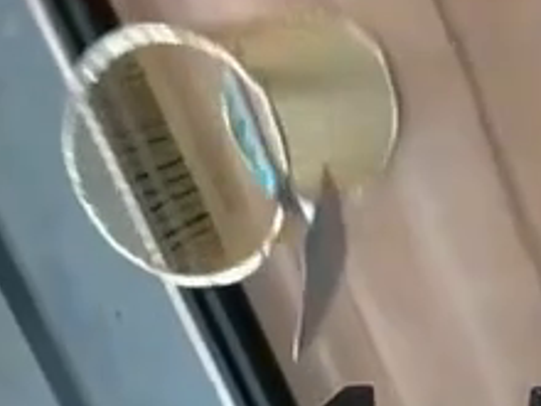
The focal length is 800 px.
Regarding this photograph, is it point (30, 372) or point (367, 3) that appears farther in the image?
point (30, 372)

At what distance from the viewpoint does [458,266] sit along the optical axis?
0.33 m

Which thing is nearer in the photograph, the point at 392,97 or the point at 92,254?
the point at 392,97

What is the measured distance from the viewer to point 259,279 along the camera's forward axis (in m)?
0.38

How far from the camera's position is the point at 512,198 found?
0.31m

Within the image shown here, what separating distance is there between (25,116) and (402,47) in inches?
51.53

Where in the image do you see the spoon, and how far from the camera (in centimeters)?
[318, 262], 35.9 centimeters

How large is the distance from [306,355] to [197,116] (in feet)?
0.40

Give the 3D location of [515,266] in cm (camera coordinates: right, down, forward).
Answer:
(10.1, 2.6, 31.8)

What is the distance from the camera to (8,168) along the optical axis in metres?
1.58

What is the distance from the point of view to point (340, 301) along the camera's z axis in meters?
0.36

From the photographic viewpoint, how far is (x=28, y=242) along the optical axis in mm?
1613

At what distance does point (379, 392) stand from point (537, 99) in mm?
154

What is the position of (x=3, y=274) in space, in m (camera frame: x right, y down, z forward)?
(-0.525, 0.147, 1.669)

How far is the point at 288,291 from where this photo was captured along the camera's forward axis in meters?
0.37

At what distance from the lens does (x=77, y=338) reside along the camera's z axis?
1.63m

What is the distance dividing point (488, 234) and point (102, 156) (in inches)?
6.03

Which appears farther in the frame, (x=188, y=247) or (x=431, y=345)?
(x=431, y=345)
